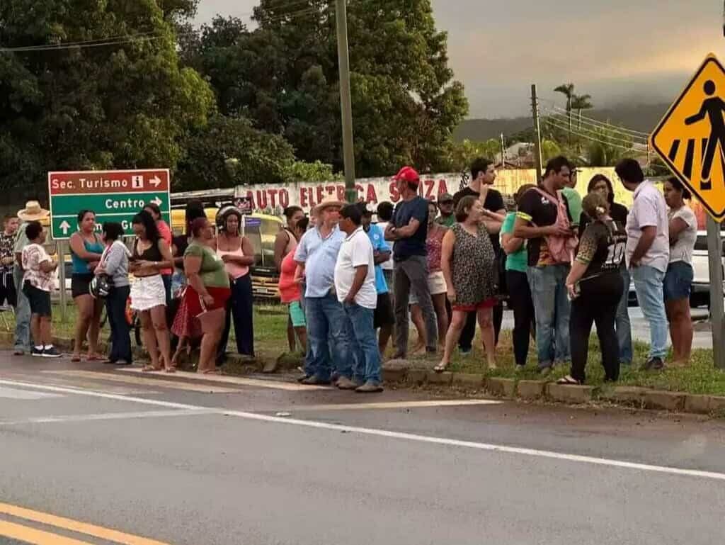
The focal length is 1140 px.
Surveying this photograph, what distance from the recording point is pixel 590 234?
10.1 meters

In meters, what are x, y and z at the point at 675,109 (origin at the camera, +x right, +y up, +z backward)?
(2.90, 1.51, -10.56)

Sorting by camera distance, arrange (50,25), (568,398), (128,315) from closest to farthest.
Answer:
(568,398) < (128,315) < (50,25)

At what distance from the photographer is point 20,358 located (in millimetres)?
15617

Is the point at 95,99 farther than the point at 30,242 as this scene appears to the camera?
Yes

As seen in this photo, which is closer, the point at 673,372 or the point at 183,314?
the point at 673,372

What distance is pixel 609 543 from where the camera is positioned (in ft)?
18.5

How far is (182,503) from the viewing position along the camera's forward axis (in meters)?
6.59

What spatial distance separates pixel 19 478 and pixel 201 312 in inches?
227

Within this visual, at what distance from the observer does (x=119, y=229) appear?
47.1ft

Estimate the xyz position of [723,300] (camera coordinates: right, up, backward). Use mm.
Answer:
(3375, -258, -10641)

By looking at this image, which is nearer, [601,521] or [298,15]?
[601,521]

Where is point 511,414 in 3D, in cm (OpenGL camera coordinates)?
(126, -120, -966)

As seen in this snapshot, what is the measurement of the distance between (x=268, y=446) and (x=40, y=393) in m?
4.11

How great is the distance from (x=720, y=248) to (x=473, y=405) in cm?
281

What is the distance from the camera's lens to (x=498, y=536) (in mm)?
5812

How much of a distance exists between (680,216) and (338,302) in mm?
3518

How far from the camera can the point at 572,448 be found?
8.08m

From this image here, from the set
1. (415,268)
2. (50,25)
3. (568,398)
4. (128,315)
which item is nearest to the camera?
(568,398)

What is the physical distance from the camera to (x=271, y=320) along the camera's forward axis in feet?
61.3

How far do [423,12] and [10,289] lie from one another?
132 feet

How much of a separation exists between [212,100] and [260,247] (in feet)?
69.0

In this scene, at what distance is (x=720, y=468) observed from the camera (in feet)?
23.9
